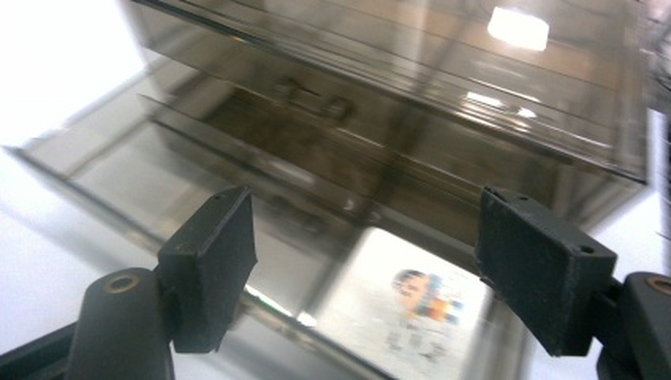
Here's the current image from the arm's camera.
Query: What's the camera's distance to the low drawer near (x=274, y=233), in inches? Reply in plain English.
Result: The estimated depth of the low drawer near (x=274, y=233) from the camera is 8.2 inches.
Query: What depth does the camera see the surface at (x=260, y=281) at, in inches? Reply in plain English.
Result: Along the camera's viewing axis, the surface at (x=260, y=281) is 7.6 inches out.
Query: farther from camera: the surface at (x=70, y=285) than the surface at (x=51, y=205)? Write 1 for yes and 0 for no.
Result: 0
